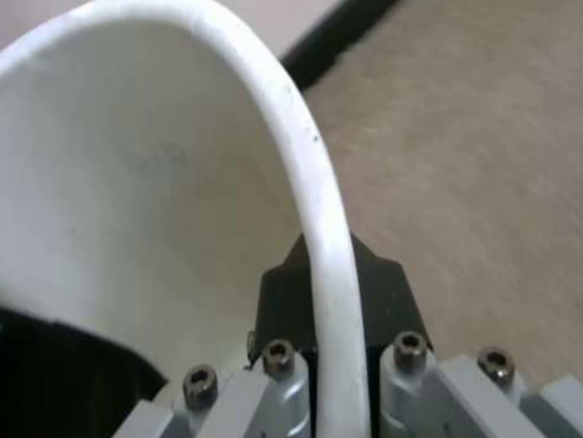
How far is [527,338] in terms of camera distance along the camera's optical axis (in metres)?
0.335

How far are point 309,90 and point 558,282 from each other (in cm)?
29.6

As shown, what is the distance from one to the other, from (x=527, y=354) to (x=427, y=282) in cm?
9.1

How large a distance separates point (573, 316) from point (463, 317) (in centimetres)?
8.5

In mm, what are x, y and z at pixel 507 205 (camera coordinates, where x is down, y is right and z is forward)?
(-9, 200, 372)

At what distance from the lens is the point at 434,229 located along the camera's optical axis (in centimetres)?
38.6

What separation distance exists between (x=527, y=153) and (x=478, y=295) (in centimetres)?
11.6

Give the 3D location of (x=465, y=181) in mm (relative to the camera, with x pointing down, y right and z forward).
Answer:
(-27, 168, 390)

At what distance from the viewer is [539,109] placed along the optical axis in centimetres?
39.2

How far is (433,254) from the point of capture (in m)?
0.380

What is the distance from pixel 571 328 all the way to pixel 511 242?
0.069 m

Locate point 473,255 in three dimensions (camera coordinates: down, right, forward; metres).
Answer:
(0.025, 0.166, 0.368)

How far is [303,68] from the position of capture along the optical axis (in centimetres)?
50.5

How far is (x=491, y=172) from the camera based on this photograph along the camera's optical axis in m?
0.385

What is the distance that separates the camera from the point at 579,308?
0.330 meters

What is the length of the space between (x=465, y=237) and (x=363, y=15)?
248 mm

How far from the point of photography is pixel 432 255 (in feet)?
1.246

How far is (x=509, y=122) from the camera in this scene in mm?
396
